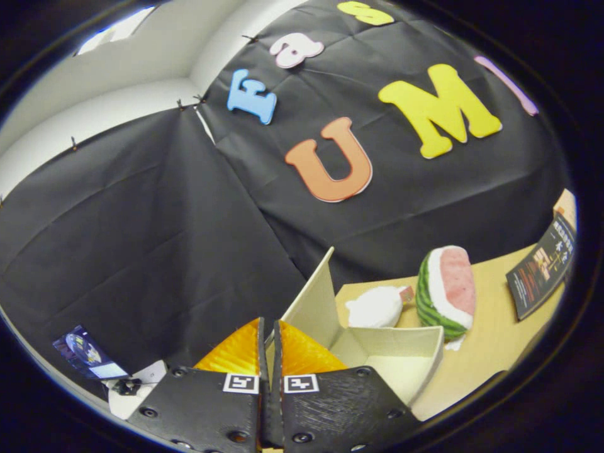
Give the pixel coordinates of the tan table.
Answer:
(492, 333)

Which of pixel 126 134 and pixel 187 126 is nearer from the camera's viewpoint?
pixel 126 134

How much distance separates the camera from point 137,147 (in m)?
0.702

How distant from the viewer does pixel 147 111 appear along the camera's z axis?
743mm

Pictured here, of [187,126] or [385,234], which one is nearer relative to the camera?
[385,234]

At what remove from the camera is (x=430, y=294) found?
35.8 cm

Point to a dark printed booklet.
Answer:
(543,267)

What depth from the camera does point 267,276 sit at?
950 mm

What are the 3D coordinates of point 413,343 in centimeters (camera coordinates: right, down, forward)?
(22.7, 25.5, 28.3)

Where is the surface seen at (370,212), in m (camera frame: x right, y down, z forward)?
(0.260, -0.059, 0.739)

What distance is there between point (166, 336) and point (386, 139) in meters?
1.332

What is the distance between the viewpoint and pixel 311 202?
0.872 metres

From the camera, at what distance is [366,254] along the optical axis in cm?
81.6

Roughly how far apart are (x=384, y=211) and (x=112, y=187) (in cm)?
118.4

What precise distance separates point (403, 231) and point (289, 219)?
20.39 inches

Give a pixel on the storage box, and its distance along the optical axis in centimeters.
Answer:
[392, 358], 33.3 centimeters

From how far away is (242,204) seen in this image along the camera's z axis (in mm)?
977

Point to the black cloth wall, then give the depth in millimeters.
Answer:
(134, 239), 663 millimeters

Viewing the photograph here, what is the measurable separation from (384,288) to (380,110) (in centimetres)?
64.3

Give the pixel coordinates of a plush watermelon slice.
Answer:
(445,292)

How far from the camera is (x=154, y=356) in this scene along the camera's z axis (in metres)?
0.594

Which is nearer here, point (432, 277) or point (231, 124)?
point (432, 277)
